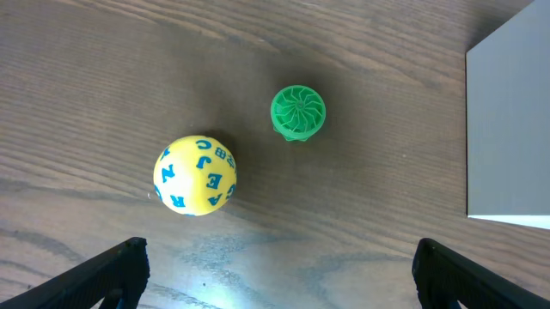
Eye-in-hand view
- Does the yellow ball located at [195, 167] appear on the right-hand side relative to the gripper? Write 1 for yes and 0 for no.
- 0
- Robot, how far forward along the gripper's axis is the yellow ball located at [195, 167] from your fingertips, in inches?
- 4.3 in.
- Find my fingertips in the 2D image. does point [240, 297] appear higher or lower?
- Lower.
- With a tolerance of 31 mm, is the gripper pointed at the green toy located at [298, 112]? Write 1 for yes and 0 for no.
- 1
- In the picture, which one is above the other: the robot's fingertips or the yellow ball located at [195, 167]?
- The yellow ball located at [195, 167].
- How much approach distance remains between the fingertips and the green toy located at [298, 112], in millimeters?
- 177 mm.
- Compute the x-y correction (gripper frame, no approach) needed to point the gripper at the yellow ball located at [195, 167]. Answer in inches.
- Left by 2.3 in and down by 1.0 in.
